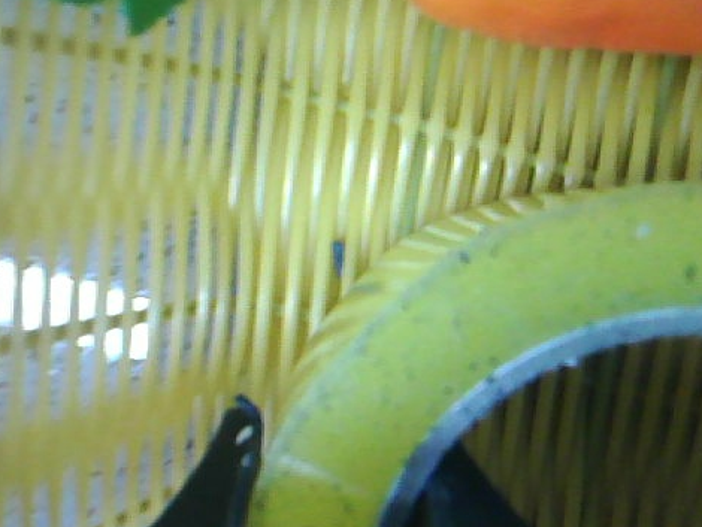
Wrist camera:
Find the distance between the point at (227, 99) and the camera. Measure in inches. 5.6 inches
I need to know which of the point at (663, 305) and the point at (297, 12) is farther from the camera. the point at (297, 12)
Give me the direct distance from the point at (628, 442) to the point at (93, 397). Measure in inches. 4.2 inches
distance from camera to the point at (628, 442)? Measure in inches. 6.1 inches
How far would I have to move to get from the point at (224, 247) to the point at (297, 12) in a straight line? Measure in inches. 2.0 inches
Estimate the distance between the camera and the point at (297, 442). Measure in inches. 3.3 inches
